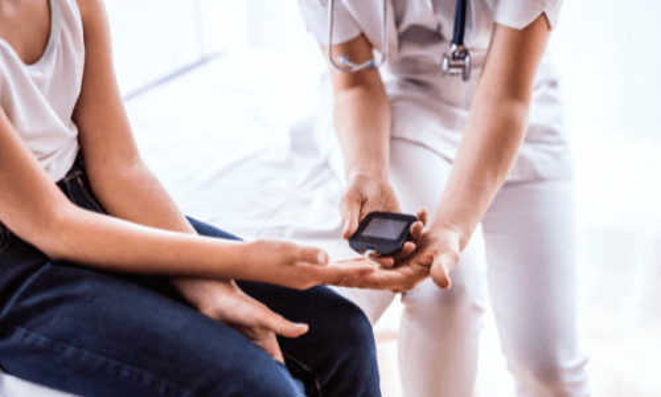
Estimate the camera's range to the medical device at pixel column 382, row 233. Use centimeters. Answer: I'd estimate 101.7 centimeters.
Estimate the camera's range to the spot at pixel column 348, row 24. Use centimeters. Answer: I'd estimate 121.5 centimeters.
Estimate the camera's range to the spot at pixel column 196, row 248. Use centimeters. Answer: I'd estimate 90.3 centimeters.
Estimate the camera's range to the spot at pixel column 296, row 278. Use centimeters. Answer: I'd estimate 89.0 centimeters.
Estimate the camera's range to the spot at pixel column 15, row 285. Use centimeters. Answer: I'd estimate 87.3 centimeters.
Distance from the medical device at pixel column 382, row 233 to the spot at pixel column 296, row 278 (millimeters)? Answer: I get 165 millimeters.
